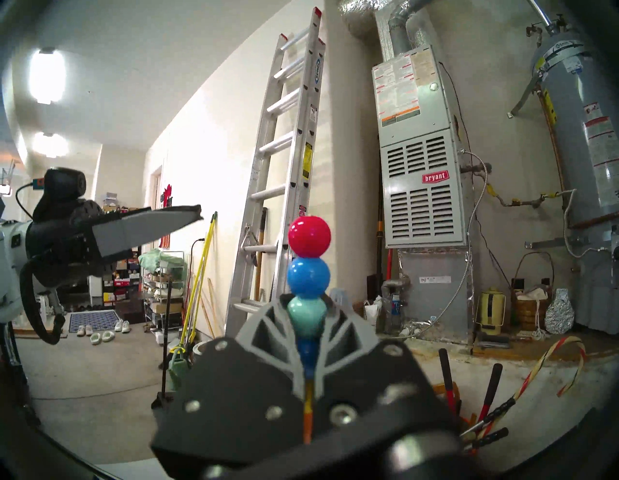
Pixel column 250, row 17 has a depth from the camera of 189.3 cm.
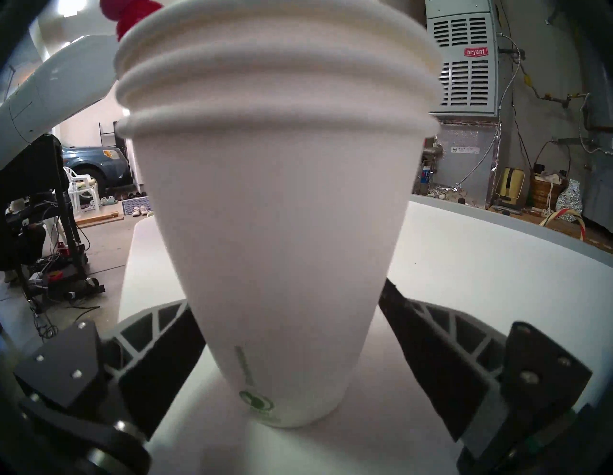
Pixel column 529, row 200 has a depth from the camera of 108.2 cm.
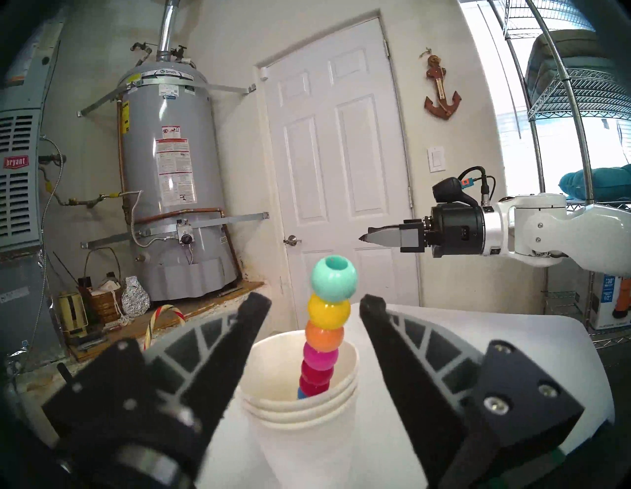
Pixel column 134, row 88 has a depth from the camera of 116.3 cm.
